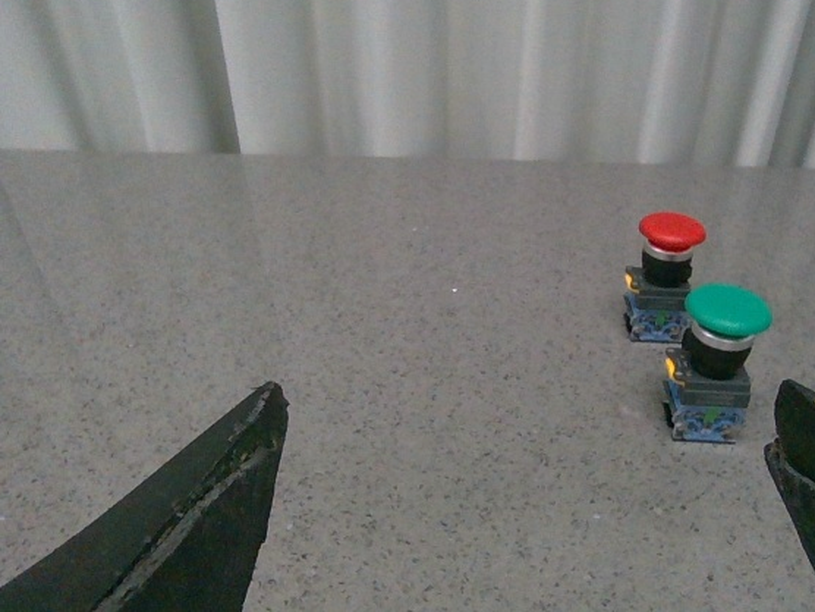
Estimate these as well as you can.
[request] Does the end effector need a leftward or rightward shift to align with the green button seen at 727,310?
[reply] Right
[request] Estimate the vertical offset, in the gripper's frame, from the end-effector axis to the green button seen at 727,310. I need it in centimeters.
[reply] Down: 8.0 centimeters
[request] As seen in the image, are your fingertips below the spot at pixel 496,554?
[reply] No
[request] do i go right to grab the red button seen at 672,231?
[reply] Yes
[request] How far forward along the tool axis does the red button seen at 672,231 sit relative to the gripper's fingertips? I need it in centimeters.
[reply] Around 22.4 centimeters
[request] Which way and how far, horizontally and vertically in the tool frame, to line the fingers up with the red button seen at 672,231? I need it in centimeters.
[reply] Right: 10.9 centimeters, down: 8.0 centimeters
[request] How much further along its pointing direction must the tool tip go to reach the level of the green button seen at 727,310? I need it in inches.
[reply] Around 5.6 inches
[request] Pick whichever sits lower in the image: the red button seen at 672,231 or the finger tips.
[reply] The finger tips
